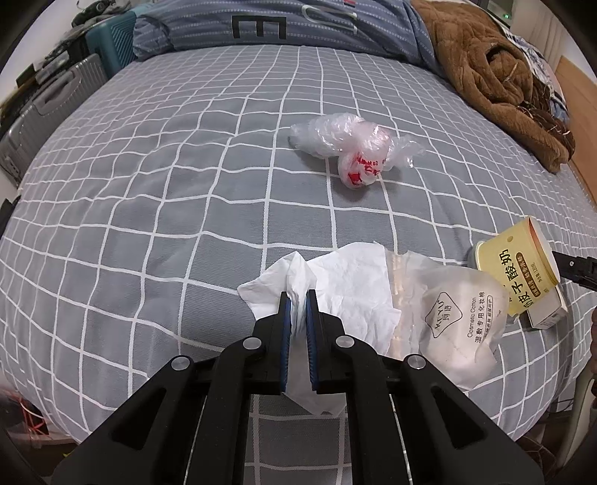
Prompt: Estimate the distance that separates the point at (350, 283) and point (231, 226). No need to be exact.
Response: ~9 centimetres.

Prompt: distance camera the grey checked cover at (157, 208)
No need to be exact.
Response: ~17 centimetres.

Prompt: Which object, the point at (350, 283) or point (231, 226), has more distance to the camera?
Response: Point (231, 226).

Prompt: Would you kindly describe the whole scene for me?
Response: The view looks across a bed covered in grey fabric with white grid lines, with a blue-grey pillow or folded bedding at the far end and a brown blanket to the right. Several items lie on the bed, including a crumpled clear plastic bag with red print, white tissue-like sheets beside a plastic package, and a yellow container with a small box next to it. Black gripper fingers reach in from the bottom, and a grey suitcase stands beside the bed on the left.

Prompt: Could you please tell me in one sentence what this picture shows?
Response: A black gripper reaches over a bed with a grey grid-patterned cover, where white tissues, a package of cotton tissues, a crumpled plastic bag and a yellow container are lying.

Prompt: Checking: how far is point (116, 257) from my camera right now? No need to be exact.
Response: ~14 centimetres.

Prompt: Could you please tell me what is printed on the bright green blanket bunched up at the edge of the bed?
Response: The bunched-up blanket at the edge of the bed is actually brown, not bright green.

